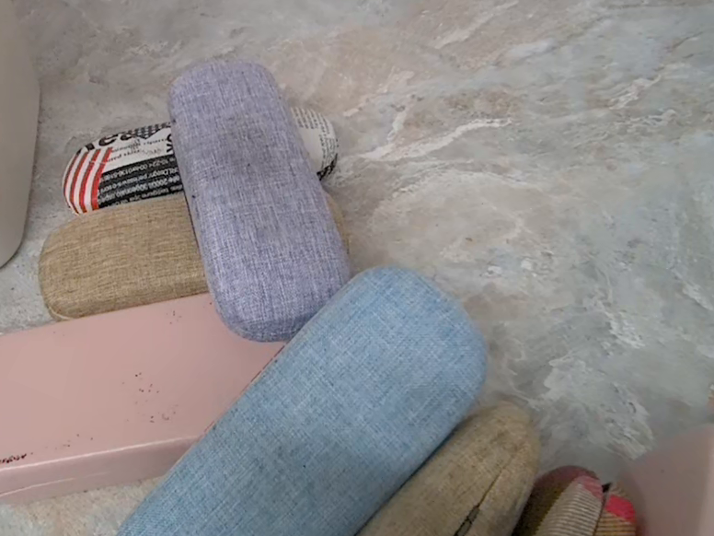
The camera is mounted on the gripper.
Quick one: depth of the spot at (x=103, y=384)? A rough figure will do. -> I'd estimate 26cm.
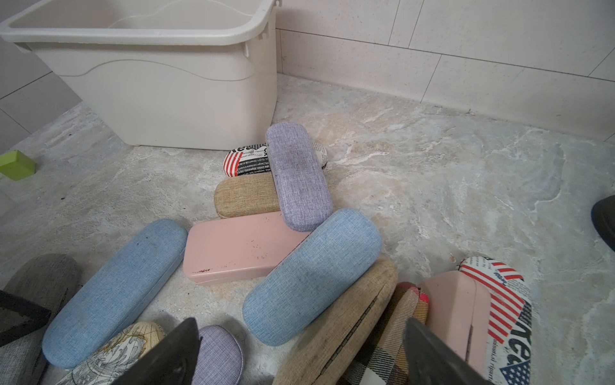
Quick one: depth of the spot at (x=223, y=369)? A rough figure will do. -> I'd estimate 20cm.
